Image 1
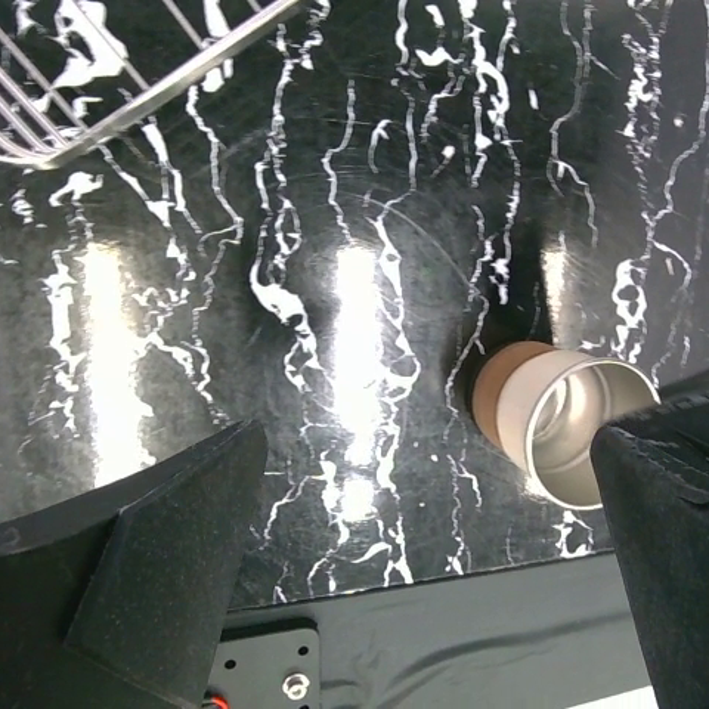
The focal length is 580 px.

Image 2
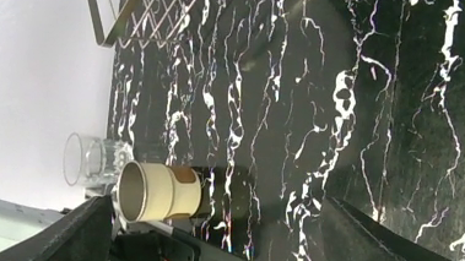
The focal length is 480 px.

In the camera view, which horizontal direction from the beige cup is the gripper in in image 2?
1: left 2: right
2
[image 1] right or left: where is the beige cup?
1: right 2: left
1
